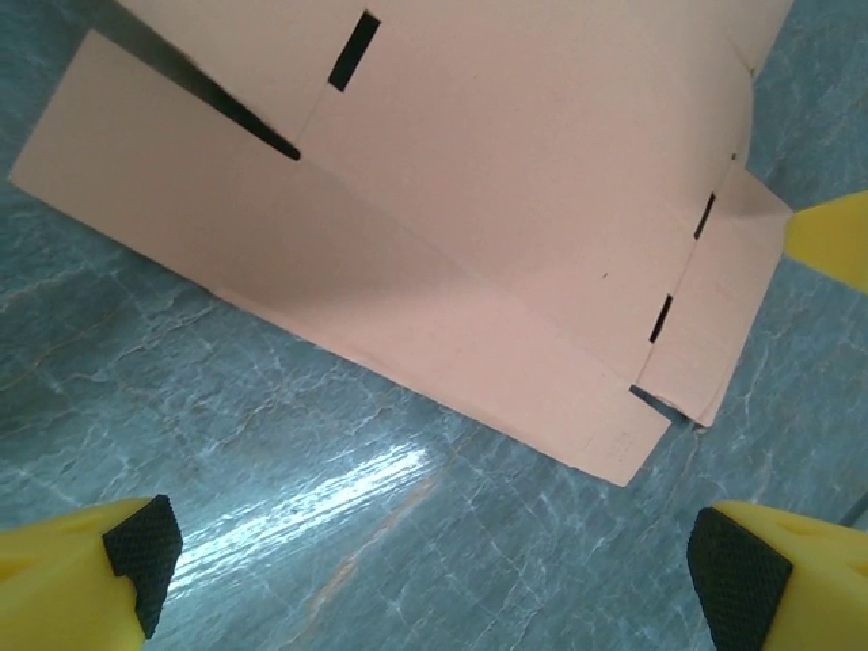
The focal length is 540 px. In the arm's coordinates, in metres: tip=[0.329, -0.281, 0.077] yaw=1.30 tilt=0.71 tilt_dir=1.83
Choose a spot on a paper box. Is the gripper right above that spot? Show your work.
Paper box: at (517, 223)
Where the gripper would land: (298, 434)
Error right in the picture ≈ 0.070 m
Error up in the picture ≈ 0.058 m
Picture right, in the arm's axes = (cos(yaw), sin(yaw)) = (cos(1.30), sin(1.30)) = (0.267, 0.964)
Picture up, in the arm's axes = (-sin(yaw), cos(yaw)) = (-0.964, 0.267)
Move = error right × picture right + error up × picture up = 0.070 × (0.267, 0.964) + 0.058 × (-0.964, 0.267) = (-0.037, 0.083) m
Target = tip + move = (0.329, -0.281) + (-0.037, 0.083) = (0.292, -0.198) m
Distance to move = √((-0.037)² + 0.083²) = 0.091 m
Lined up (within 0.02 m)? 0.091 ≥ 0.02, so no
